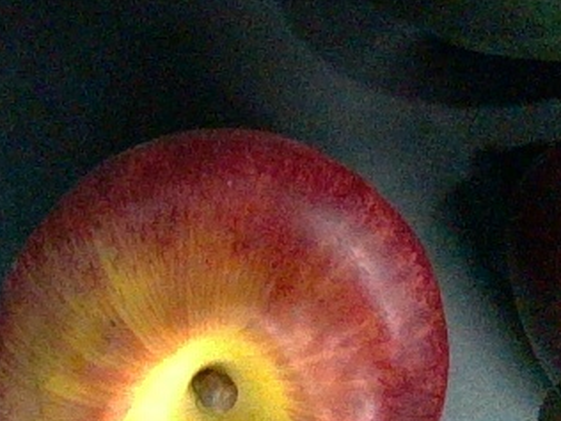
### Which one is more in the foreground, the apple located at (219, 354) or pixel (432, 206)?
the apple located at (219, 354)

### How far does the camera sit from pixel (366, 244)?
0.105 m

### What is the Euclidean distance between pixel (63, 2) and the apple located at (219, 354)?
0.101 m

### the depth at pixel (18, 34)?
0.160 m

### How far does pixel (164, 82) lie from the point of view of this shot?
0.166 m

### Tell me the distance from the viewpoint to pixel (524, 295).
0.149 m

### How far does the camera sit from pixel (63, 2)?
0.162 m

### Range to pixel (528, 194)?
0.147 m

